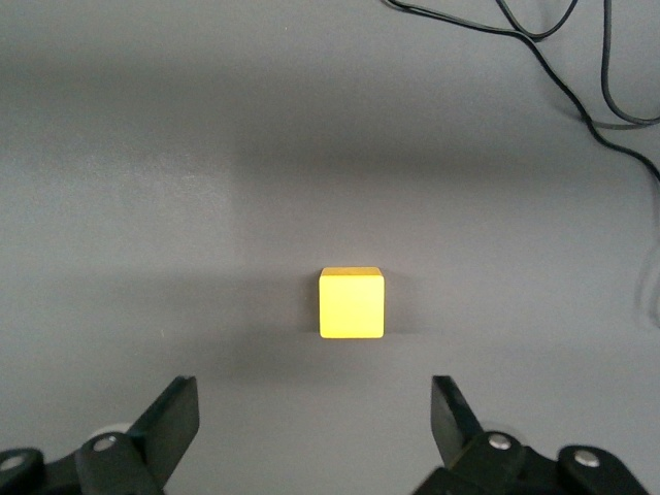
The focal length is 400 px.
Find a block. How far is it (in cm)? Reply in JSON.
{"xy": [352, 291], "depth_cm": 30.5}
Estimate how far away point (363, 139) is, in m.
0.347
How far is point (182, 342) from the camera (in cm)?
36.7
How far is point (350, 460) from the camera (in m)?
0.375
